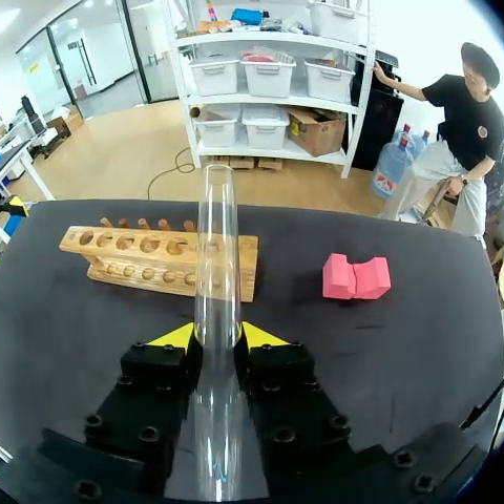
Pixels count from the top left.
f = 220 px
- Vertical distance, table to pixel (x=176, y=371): 17.3 cm
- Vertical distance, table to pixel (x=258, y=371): 17.1 cm
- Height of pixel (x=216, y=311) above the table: 15.5 cm
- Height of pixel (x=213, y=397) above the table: 14.4 cm
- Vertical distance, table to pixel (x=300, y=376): 16.8 cm
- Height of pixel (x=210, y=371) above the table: 14.6 cm
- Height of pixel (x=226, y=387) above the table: 14.4 cm
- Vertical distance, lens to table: 25.4 cm
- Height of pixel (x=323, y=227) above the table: 0.0 cm
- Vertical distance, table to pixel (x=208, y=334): 15.3 cm
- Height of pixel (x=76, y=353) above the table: 0.0 cm
